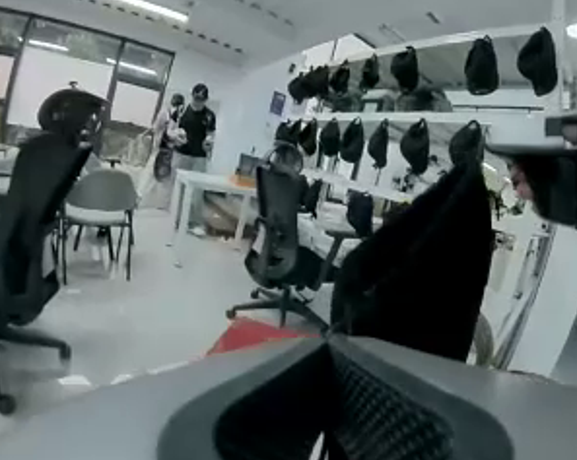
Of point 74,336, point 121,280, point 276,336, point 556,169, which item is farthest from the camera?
point 121,280

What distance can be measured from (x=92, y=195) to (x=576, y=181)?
6.687 ft

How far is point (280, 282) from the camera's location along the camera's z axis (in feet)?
5.461

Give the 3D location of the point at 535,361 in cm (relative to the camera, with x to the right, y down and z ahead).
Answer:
(129.7, 76.1, 122.0)

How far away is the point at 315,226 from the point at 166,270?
132.1cm

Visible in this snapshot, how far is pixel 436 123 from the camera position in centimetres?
124.6

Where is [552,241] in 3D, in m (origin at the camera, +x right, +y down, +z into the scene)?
(1.277, 0.094, 1.112)

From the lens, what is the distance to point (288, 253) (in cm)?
162.2

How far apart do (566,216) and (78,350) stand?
174.8 cm

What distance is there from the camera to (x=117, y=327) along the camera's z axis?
1.519 m

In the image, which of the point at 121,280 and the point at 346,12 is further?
the point at 346,12

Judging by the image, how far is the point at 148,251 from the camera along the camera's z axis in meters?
2.616

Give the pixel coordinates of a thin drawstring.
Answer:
(317,451)

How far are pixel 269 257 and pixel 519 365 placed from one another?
5.001 ft

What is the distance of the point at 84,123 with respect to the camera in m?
0.841

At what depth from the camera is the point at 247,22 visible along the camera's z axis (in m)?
3.163

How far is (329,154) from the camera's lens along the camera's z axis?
187.5cm

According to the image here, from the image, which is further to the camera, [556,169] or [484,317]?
[484,317]

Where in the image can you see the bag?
(420,266)
